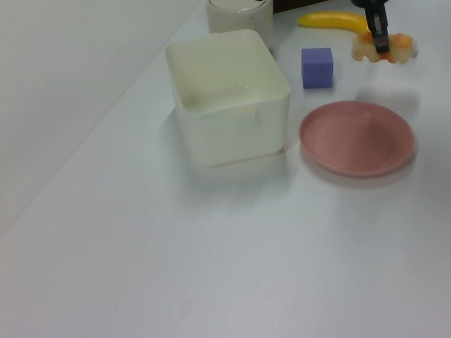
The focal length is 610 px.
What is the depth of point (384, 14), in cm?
107.9
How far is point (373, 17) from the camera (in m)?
1.06
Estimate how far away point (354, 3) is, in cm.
106.3
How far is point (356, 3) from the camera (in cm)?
105.8
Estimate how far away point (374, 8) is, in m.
1.05
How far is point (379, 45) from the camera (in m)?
1.13
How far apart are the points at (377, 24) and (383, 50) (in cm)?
9.4
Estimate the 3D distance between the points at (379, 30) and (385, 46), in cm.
9.3
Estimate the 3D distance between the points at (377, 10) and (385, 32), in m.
0.04
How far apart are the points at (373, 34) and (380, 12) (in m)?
0.04
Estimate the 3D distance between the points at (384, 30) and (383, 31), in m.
0.002
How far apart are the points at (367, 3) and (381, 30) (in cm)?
5.4
